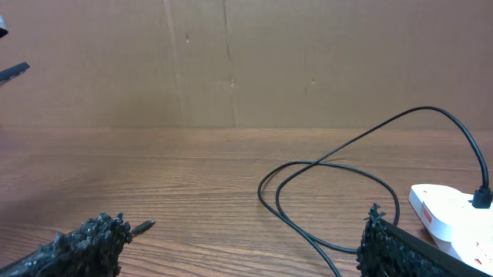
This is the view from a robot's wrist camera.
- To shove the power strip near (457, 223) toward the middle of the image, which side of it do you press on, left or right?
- right
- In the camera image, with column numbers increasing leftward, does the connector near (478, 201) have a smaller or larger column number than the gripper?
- smaller
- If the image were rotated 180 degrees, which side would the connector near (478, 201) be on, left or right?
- left
